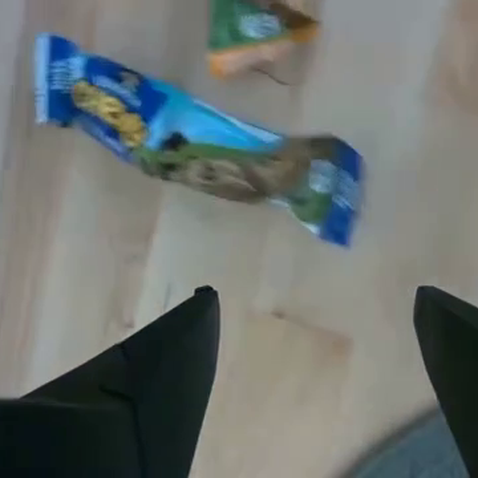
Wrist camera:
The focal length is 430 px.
If the gripper moved sideways into the blue bar, which side of the gripper, right or left, would lead into the contact, as the camera sees it?
A. left
B. right
Answer:
A
If this photo were mirrored horizontally, on which side of the gripper would the blue bar appear, right or left?
A. left
B. right
Answer:
B
